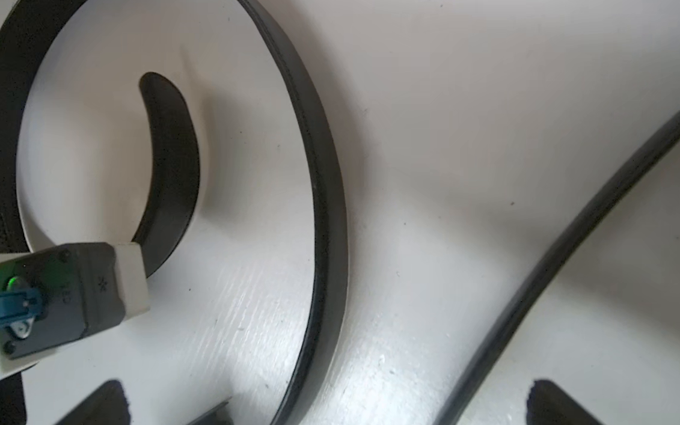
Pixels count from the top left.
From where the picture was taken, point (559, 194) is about 17.2 centimeters away.
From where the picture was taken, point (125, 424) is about 9.7 centimeters away.
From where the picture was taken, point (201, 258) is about 23.9 centimeters away.
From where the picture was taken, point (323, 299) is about 19.0 centimeters away.
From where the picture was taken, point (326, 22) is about 21.1 centimeters away.
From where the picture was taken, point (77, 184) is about 28.3 centimeters away.
